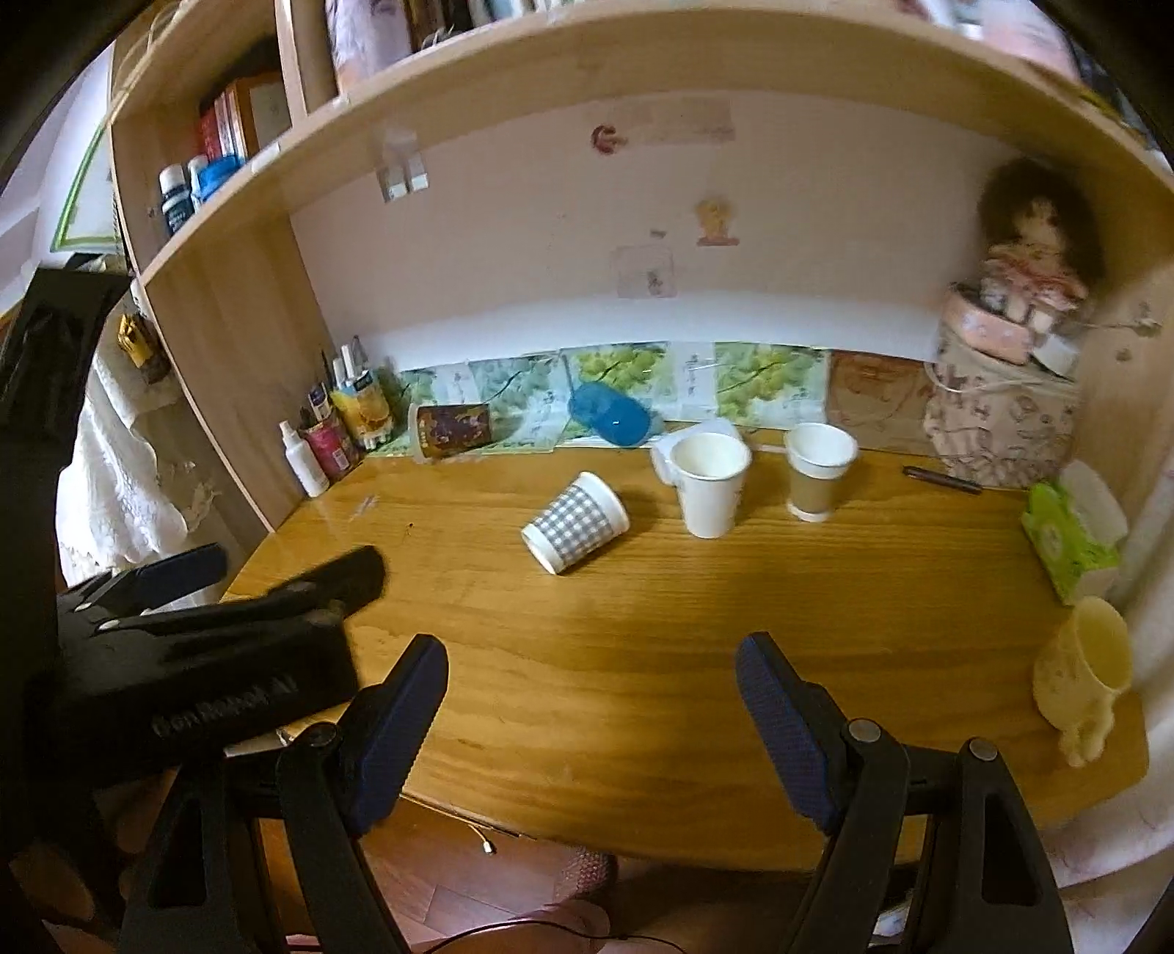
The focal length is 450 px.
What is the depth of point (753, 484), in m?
0.483
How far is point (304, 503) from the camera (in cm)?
62.3
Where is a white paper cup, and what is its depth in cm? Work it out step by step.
Location: (585, 514)
Edges: (537, 559), (614, 492)
Size in the image = √((614 − 537)² + (559 − 492)²) = 102 px
Physical size ≈ 9.2 cm
Distance from the camera = focal length × physical size ÷ size in the image = 450 × 9.2 ÷ 102 = 40.6 cm
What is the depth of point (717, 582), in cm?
39.6
